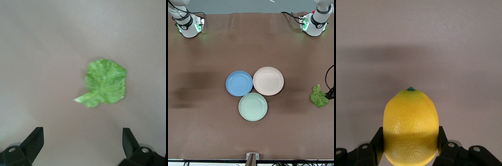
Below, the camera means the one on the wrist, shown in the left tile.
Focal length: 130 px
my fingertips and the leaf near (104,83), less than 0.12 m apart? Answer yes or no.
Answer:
no
